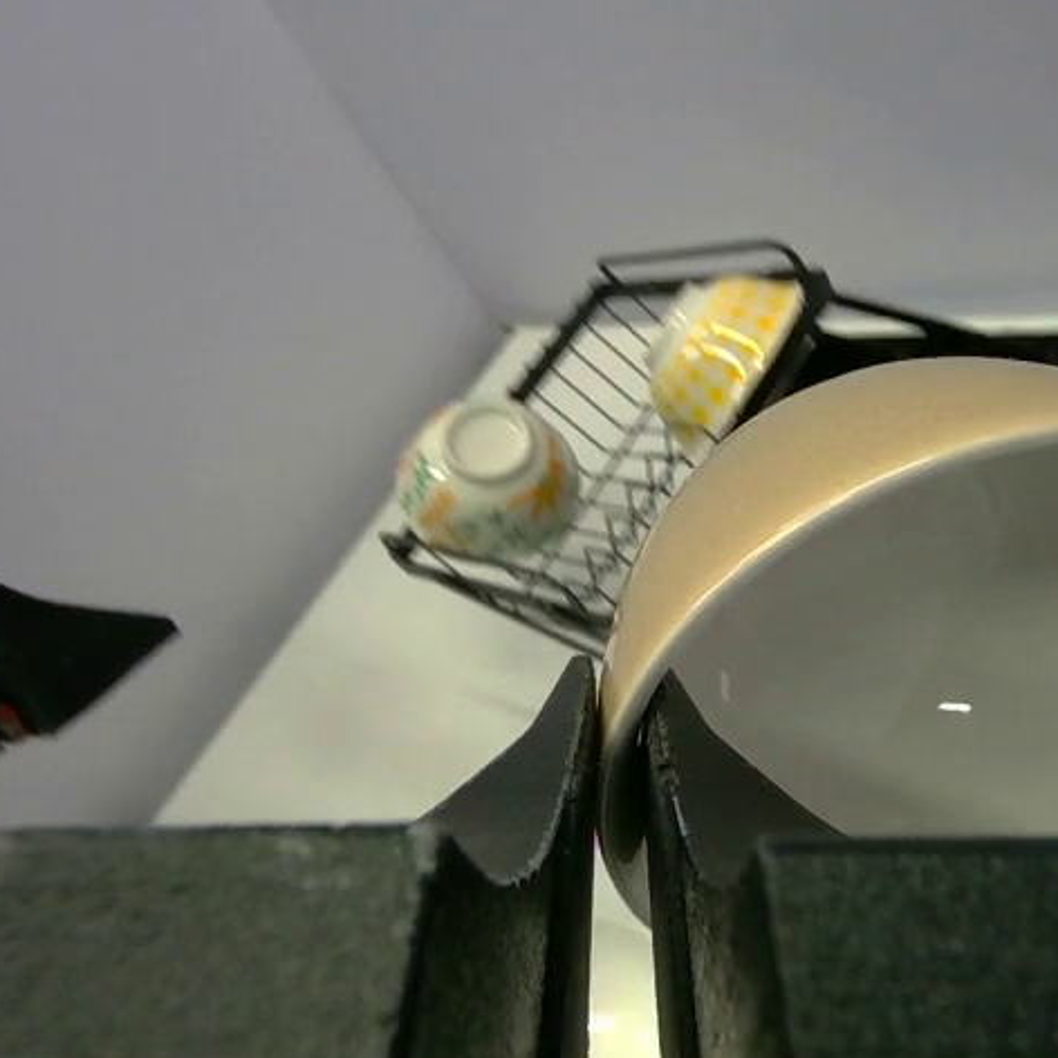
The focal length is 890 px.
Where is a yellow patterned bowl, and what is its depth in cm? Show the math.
Pixel: (720, 339)
Opposite edges: (665, 422), (758, 279)
Span in pixels = sqrt((758 - 665)^2 + (422 - 279)^2) = 171 px
Real span ≈ 9.6 cm
Depth = focal length * real span / span in pixels = 890 * 9.6 / 171 = 50.0 cm
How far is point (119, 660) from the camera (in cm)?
45.0
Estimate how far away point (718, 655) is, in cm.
17.1
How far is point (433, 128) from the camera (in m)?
0.848
